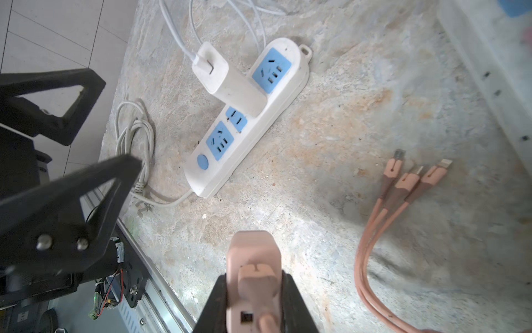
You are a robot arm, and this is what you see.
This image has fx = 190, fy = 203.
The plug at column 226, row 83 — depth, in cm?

14.8 centimetres

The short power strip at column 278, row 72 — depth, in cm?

18.7 centimetres

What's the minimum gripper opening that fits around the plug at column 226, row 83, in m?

0.027 metres

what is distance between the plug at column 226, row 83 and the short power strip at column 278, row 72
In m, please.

0.067 metres

